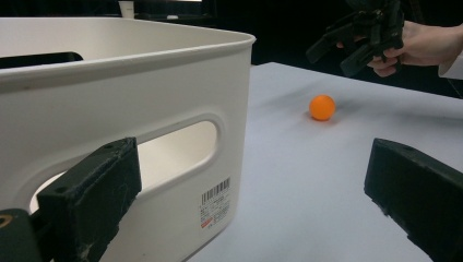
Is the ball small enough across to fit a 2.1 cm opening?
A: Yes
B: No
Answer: B
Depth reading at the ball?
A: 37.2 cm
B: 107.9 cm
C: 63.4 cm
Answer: A
